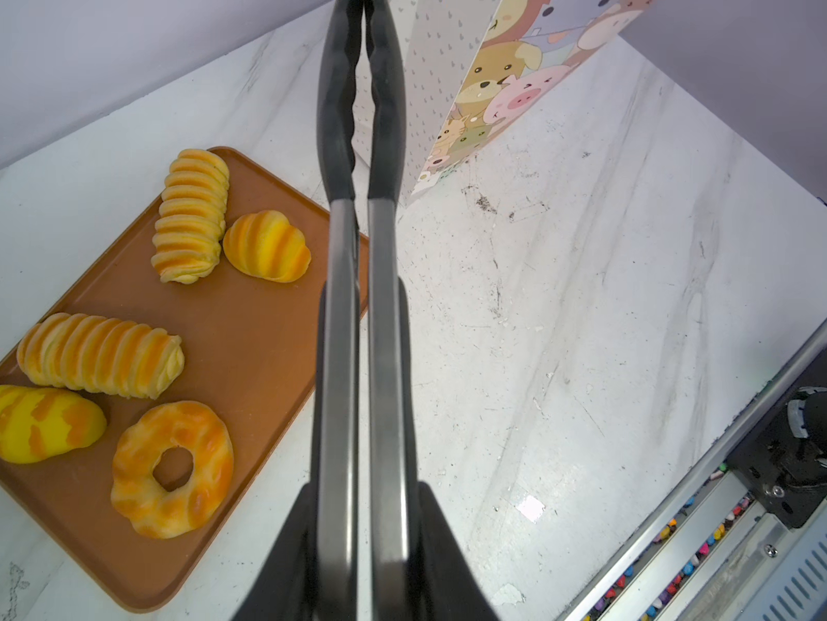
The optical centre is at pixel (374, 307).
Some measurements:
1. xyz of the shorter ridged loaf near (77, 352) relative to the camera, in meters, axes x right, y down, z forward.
(-0.263, 0.040, 0.318)
